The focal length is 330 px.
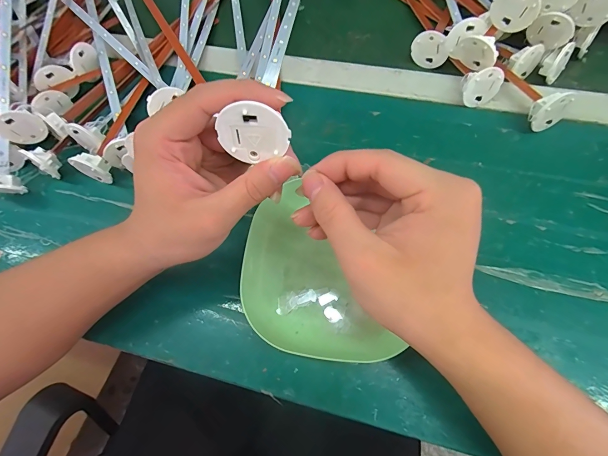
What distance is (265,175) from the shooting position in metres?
0.184

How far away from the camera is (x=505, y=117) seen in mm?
326

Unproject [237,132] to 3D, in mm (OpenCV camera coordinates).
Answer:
(-35, -50, 174)

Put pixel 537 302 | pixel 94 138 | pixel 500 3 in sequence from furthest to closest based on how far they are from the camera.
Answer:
1. pixel 94 138
2. pixel 500 3
3. pixel 537 302

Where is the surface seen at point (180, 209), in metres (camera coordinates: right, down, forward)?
(-0.068, -0.010, 0.182)

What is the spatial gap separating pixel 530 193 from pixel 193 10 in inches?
16.87

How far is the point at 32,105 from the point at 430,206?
39.1cm

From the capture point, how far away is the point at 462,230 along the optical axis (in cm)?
15.1

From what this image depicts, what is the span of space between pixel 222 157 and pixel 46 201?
244 mm

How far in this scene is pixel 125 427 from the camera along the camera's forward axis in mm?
445

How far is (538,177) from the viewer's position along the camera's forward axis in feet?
0.977

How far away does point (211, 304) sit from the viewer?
284 mm

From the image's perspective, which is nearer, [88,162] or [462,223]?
[462,223]

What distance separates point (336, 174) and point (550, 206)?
0.223 m

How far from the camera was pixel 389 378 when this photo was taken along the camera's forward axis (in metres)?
0.250

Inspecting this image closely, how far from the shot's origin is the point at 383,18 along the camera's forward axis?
1.331 ft

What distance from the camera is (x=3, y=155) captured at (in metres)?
0.323

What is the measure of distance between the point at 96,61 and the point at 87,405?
433mm

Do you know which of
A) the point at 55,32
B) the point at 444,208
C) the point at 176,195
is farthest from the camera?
the point at 55,32

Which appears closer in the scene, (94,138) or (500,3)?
(500,3)

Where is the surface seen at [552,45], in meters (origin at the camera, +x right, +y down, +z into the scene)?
(0.250, -0.184, 0.334)

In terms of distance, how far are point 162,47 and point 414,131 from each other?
302 millimetres
